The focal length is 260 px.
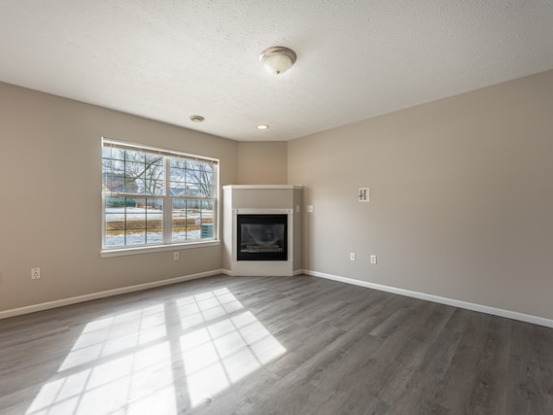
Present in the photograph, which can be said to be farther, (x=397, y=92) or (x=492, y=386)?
(x=397, y=92)

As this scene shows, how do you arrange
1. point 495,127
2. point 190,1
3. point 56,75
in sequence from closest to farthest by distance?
point 190,1
point 56,75
point 495,127

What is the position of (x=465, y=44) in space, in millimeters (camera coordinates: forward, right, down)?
(2217, 1530, -1333)

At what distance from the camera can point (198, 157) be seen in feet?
14.5

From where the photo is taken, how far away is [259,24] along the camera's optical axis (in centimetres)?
191

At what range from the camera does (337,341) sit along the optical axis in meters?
2.31

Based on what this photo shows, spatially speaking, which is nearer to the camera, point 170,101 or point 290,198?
point 170,101

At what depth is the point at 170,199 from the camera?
4053 mm

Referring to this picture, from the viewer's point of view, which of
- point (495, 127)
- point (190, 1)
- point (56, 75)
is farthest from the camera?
point (495, 127)

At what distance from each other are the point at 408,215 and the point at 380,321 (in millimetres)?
1507

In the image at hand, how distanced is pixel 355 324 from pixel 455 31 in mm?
2644

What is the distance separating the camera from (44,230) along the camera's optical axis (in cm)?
286

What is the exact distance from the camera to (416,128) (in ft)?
11.5

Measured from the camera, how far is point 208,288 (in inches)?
147

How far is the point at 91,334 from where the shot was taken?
7.54ft

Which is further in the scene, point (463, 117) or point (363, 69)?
point (463, 117)

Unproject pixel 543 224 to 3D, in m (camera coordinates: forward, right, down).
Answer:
(2.70, 2.61, 0.17)

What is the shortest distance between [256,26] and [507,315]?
145 inches

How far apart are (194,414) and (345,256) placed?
318 cm

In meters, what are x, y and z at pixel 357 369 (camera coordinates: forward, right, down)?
(1.92, 0.58, 1.17)

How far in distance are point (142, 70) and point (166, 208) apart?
6.85ft

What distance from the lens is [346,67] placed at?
2517mm

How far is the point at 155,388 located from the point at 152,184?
290cm
